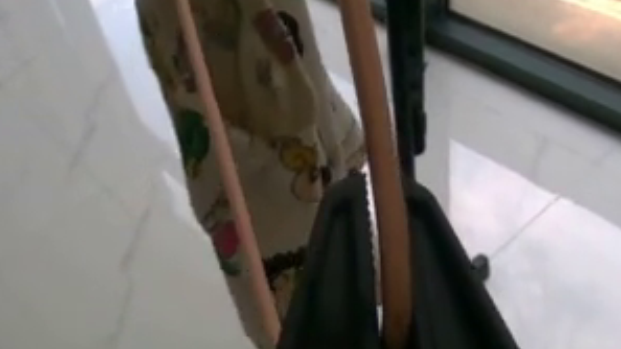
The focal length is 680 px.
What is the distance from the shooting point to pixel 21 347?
3.556ft

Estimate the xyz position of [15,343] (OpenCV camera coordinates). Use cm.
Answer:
(-48.1, 27.6, 109.0)

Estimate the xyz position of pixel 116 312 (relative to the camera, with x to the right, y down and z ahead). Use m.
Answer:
(-0.313, 0.222, 1.080)

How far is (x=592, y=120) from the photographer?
1.107m

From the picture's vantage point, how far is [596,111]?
3.575 feet

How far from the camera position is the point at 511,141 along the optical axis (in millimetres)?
1127

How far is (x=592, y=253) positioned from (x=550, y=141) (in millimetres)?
225

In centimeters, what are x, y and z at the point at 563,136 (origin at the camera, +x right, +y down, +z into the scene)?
(41.3, -6.1, 110.5)

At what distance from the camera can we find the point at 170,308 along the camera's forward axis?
106.0cm

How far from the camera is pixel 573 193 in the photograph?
1032 millimetres

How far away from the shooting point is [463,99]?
1.214m

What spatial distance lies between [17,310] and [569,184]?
92.5cm

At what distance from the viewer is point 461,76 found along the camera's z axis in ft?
4.107

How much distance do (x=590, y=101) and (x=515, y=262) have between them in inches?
12.25

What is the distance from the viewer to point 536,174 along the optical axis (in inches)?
42.15
